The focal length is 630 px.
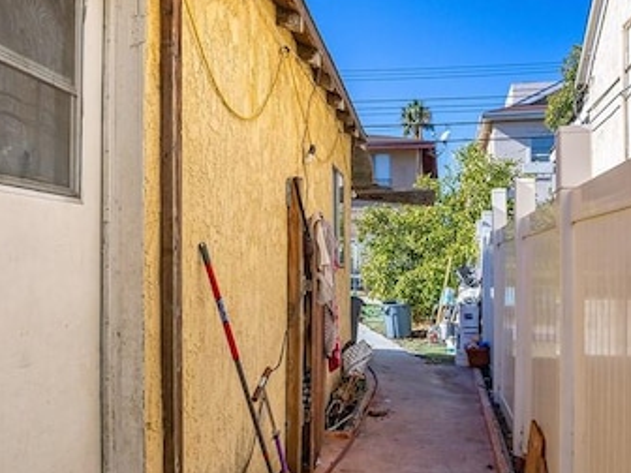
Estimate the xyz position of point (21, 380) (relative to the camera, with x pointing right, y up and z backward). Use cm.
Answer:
(-101, -49, -210)

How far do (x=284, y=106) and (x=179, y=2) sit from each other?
2.72 m

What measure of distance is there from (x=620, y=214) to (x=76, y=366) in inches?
88.3

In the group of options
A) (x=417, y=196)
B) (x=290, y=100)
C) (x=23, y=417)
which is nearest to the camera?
(x=23, y=417)

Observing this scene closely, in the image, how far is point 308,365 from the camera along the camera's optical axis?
5.89 m

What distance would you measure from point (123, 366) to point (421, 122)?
51.0 meters

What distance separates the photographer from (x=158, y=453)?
2.76 metres

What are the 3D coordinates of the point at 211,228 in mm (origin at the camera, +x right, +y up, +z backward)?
(-596, 45, -3579)

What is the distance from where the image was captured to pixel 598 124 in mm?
10091

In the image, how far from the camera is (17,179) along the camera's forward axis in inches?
84.6

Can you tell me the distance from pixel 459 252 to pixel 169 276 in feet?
48.9

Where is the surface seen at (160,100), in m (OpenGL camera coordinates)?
(-0.71, 0.62, -2.89)

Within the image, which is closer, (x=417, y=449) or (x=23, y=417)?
(x=23, y=417)

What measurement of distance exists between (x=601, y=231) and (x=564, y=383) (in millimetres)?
1040

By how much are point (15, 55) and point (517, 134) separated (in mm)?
26579

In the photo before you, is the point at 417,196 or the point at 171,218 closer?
the point at 171,218

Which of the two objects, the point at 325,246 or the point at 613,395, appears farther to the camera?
the point at 325,246

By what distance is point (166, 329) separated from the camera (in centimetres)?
281

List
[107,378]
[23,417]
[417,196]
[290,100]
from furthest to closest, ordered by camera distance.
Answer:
[417,196] > [290,100] > [107,378] > [23,417]

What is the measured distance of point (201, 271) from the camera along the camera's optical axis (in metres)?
3.41

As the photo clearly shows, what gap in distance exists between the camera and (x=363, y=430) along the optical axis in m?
6.89

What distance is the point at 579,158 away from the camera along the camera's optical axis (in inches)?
145

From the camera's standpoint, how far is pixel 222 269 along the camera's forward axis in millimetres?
3769
